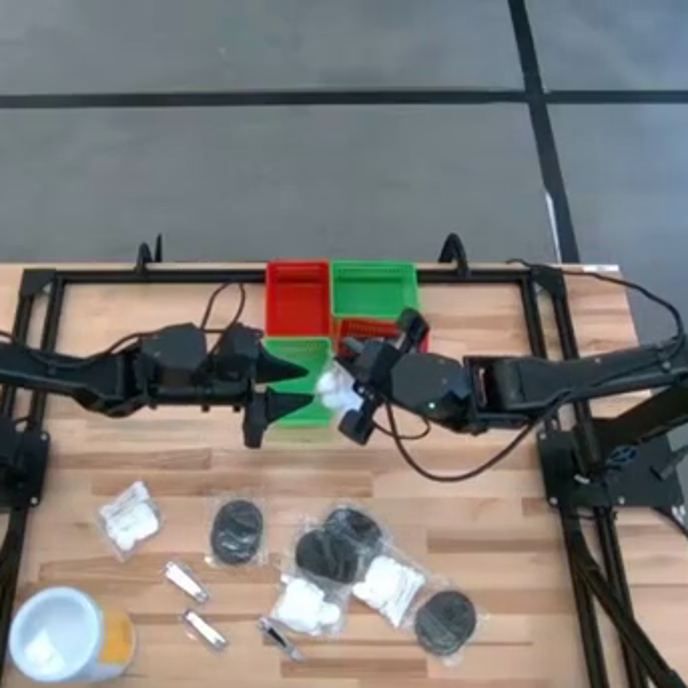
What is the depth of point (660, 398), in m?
0.791
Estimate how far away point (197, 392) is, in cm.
81.7
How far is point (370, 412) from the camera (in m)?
0.808
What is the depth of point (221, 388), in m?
0.813
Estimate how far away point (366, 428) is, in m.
0.802
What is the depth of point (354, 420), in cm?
78.8
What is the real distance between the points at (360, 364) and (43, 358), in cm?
36.9
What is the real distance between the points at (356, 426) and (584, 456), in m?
0.358
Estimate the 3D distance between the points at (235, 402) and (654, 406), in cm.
52.8
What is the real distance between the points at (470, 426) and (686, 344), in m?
0.236
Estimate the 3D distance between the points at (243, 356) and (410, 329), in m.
0.212
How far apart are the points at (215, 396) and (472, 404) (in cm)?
31.5
